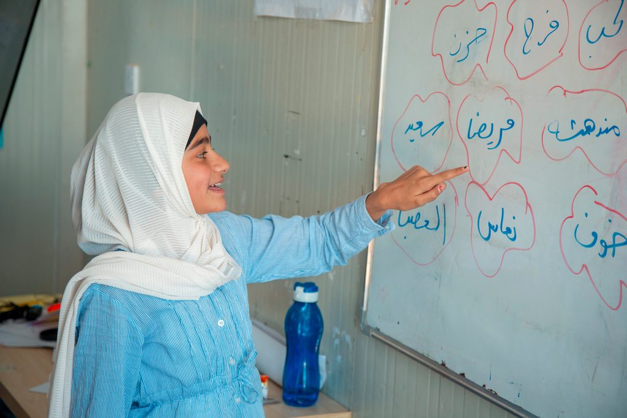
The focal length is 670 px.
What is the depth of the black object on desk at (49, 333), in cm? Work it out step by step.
Edges: (39, 335), (57, 335)
Actual size ~ 6.0 cm
Size in the image = 57 - 39 = 18 px
Distance = focal length * actual size / size in the image = 670 * 6.0 / 18 = 223.3 cm
